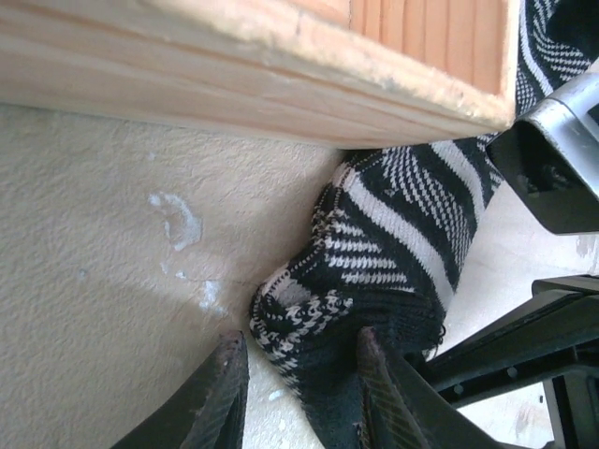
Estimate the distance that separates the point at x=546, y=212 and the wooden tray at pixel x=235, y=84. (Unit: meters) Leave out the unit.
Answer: 0.132
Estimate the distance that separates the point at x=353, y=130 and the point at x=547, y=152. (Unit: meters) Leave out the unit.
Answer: 0.070
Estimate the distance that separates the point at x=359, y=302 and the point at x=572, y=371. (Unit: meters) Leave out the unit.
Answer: 0.063
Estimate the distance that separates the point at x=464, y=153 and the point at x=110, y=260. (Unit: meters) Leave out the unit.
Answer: 0.126
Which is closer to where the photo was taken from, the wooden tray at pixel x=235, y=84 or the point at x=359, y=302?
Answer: wooden tray at pixel x=235, y=84
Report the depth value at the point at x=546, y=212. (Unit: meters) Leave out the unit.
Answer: 0.134
